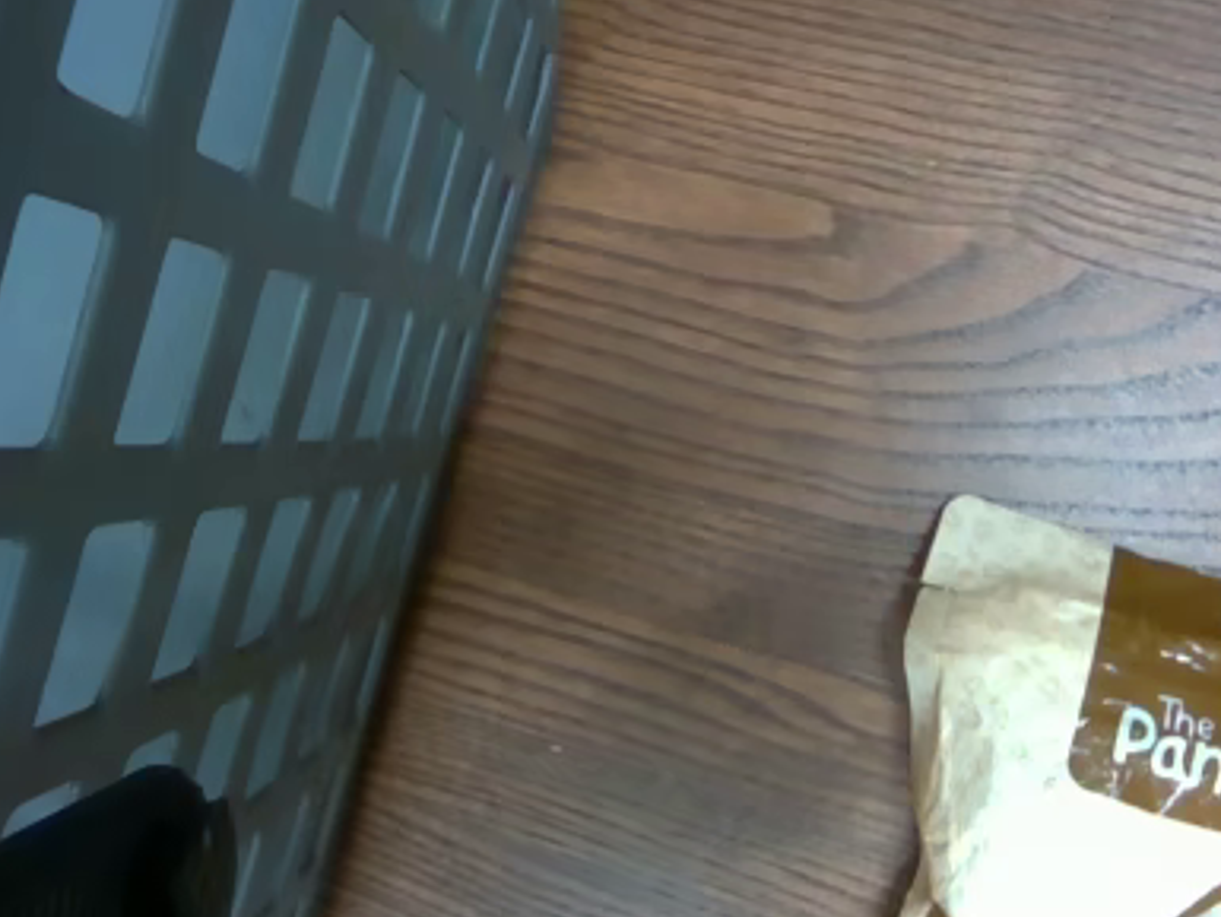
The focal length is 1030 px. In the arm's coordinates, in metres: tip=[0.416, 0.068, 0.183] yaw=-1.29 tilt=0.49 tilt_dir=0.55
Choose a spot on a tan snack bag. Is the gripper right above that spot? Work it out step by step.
Tan snack bag: pixel (1130, 686)
Going straight down, the gripper lands at: (800, 604)
Error right in the image ≈ 0.078 m
Error up in the image ≈ -0.014 m
Image right, in the arm's axes = (cos(yaw), sin(yaw)) = (cos(-1.29), sin(-1.29)) = (0.277, -0.961)
Image up, in the arm's axes = (-sin(yaw), cos(yaw)) = (0.961, 0.277)
Move = error right × image right + error up × image up = 0.078 × (0.277, -0.961) + (-0.014) × (0.961, 0.277) = (0.008, -0.079) m
Goal = tip + move = (0.416, 0.068) + (0.008, -0.079) = (0.424, -0.011) m
Length of the move = √(0.008² + (-0.079)²) = 0.079 m
Lined up (within 0.02 m)? 0.079 ≥ 0.02, so no
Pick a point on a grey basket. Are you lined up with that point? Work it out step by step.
Grey basket: pixel (122, 131)
Going straight down, the gripper lands at: (800, 604)
Error right in the image ≈ -0.066 m
Error up in the image ≈ 0.070 m
Image right, in the arm's axes = (cos(yaw), sin(yaw)) = (cos(-1.29), sin(-1.29)) = (0.277, -0.961)
Image up, in the arm's axes = (-sin(yaw), cos(yaw)) = (0.961, 0.277)
Move = error right × image right + error up × image up = -0.066 × (0.277, -0.961) + 0.070 × (0.961, 0.277) = (0.049, 0.083) m
Goal = tip + move = (0.416, 0.068) + (0.049, 0.083) = (0.465, 0.151) m
Length of the move = √(0.049² + 0.083²) = 0.096 m
Lined up (within 0.02 m)? 0.096 ≥ 0.02, so no
